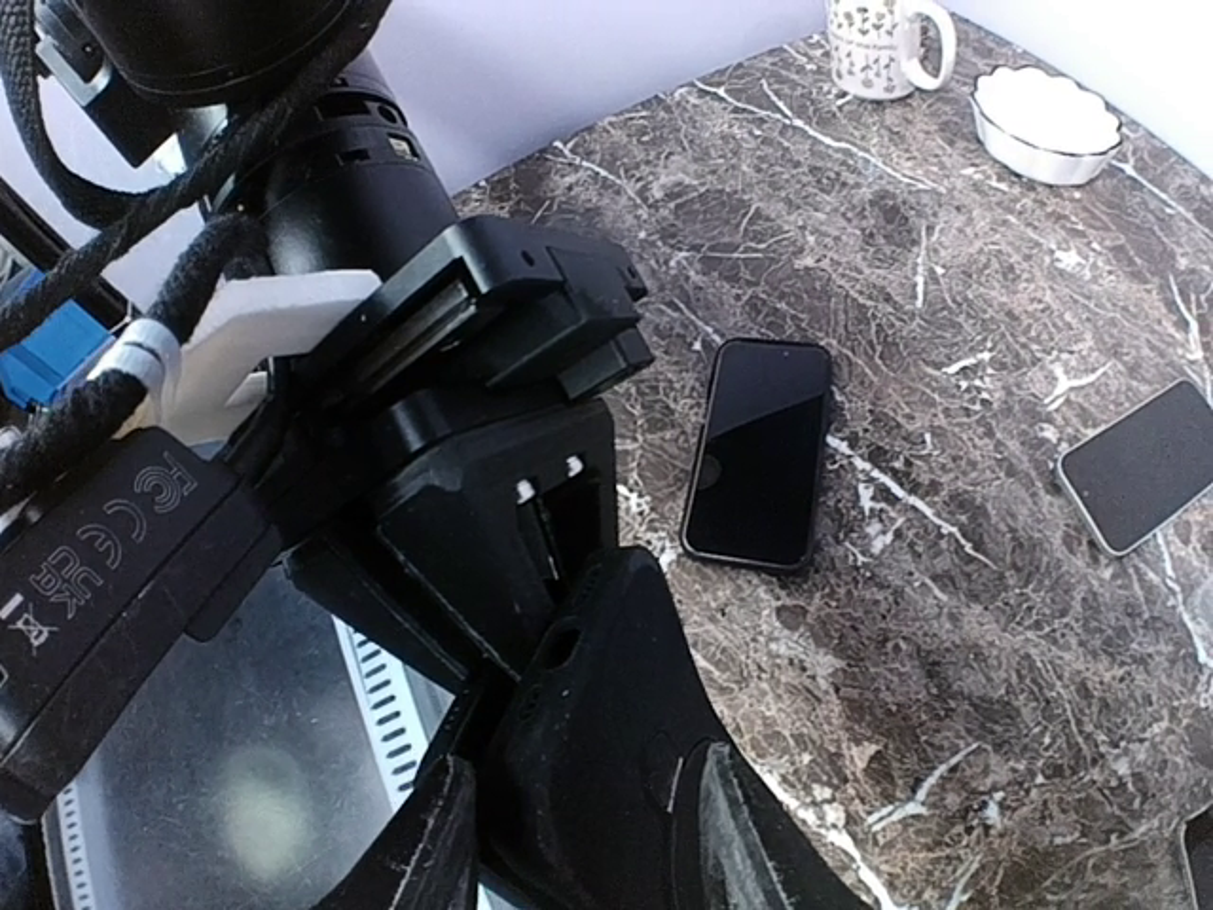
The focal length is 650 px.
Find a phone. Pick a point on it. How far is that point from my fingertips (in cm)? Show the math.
Where the fingertips would meet: pixel (591, 786), depth ≈ 9.4 cm
Phone: pixel (751, 503), depth ≈ 35.7 cm
Forward = object depth - fingertip depth = 35.7 - 9.4 = 26.3 cm
Right of the fingertips ≈ 9.1 cm
Down from the fingertips ≈ -2.6 cm
Distance = √(forward² + right² + down²) = √(26.3² + 9.1² + (-2.6)²) = 28.0 cm
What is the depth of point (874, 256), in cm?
42.6
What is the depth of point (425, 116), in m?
0.55
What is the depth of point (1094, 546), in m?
0.29
